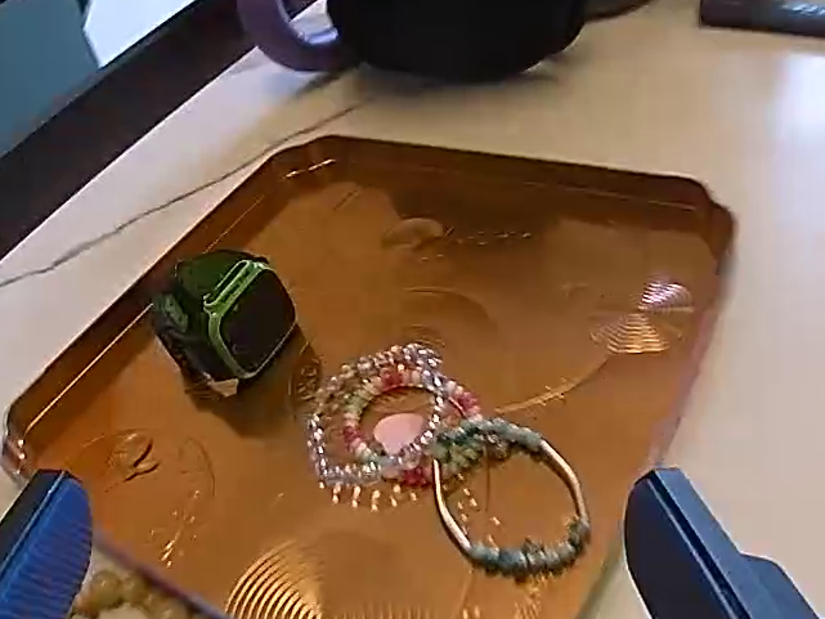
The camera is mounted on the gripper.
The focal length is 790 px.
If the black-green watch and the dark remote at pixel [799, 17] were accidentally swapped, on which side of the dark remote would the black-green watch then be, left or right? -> right
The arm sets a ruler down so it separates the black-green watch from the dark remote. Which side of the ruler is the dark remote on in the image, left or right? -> right
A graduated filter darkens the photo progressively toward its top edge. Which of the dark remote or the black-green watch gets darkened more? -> the dark remote
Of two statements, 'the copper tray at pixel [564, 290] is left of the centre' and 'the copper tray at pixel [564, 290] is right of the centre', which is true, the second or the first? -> the second
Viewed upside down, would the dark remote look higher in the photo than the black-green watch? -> no
